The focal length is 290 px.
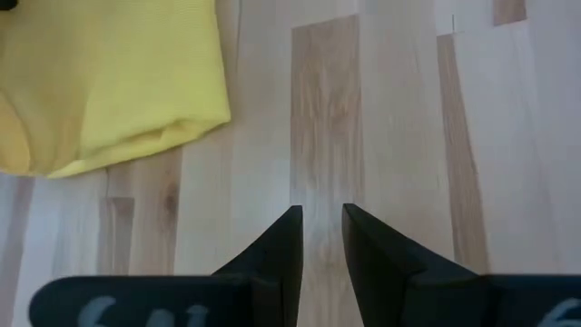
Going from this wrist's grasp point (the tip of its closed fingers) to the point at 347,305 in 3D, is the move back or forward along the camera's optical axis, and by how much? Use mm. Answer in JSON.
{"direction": "forward", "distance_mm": 55}

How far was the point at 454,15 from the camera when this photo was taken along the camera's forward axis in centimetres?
17.0

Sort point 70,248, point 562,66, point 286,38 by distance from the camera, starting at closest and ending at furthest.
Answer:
point 562,66
point 286,38
point 70,248

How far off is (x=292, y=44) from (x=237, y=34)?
1.94 inches

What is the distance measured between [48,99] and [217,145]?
0.135m

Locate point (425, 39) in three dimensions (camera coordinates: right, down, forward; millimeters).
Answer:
(79, -76, 174)

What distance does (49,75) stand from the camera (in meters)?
0.225

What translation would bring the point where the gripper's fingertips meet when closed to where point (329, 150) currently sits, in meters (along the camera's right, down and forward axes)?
(0.012, -0.029, 0.074)

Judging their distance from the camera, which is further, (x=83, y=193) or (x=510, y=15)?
(x=83, y=193)

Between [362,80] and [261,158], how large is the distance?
8.2 centimetres

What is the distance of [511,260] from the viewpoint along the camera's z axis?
0.464 ft

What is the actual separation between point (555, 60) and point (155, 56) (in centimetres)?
25.2

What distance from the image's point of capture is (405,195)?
0.536 feet

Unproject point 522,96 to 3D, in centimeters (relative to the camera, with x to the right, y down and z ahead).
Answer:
(11.9, -3.6, 15.1)

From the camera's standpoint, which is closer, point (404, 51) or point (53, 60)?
point (404, 51)

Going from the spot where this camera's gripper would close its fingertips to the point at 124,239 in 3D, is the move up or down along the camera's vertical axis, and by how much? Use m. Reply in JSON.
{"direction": "down", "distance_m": 0.038}

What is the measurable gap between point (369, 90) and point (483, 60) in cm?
6.2

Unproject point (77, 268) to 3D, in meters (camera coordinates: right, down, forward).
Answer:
(-0.181, 0.085, 0.244)

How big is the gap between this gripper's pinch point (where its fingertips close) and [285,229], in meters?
0.030

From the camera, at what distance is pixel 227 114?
0.204 meters

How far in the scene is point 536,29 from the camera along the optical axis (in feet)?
0.506

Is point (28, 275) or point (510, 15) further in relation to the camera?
point (28, 275)

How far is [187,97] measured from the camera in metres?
0.211

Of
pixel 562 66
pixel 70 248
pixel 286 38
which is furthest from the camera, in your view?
pixel 70 248

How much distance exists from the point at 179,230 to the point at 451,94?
19.9 centimetres

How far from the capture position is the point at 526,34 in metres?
0.155

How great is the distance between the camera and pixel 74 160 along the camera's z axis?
8.86 inches
